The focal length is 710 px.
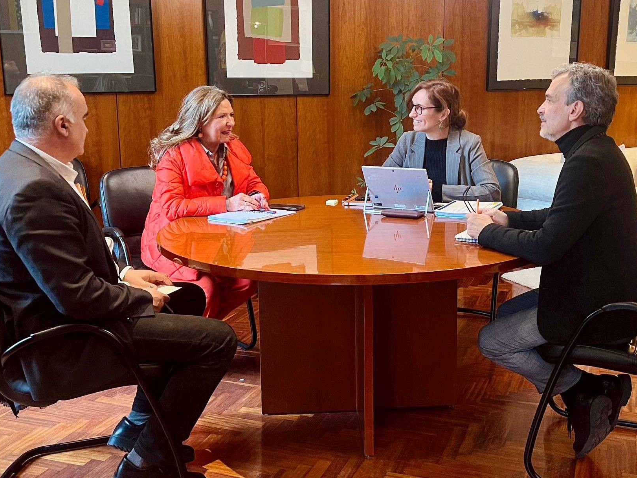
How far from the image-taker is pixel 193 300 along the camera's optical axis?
2.94m

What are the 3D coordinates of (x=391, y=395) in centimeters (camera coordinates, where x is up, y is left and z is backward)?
(-67, -31, -303)

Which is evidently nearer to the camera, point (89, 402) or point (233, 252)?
point (233, 252)

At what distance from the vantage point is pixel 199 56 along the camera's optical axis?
4.68m

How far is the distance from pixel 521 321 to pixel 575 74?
2.86ft

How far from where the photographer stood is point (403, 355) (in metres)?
2.97

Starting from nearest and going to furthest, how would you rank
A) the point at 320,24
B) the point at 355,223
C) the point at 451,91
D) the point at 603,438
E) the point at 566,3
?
the point at 603,438
the point at 355,223
the point at 451,91
the point at 320,24
the point at 566,3

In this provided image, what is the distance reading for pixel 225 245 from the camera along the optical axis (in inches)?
105

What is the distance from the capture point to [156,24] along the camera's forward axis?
4515mm

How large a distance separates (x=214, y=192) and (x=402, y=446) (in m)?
1.56

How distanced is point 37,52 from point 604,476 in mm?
3726

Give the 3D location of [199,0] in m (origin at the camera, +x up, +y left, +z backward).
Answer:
(1.53, 0.77, -4.60)

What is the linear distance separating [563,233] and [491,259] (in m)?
0.26

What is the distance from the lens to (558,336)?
2363mm

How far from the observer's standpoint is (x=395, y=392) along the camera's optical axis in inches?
119

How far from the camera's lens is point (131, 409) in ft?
10.2

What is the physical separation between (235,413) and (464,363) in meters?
1.22

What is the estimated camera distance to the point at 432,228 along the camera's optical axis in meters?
2.91

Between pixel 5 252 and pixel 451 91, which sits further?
pixel 451 91

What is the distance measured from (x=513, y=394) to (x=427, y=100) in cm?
153

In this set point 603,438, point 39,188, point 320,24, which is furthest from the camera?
point 320,24

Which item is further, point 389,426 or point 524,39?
point 524,39

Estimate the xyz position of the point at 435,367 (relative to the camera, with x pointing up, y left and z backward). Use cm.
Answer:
(-55, -50, -301)
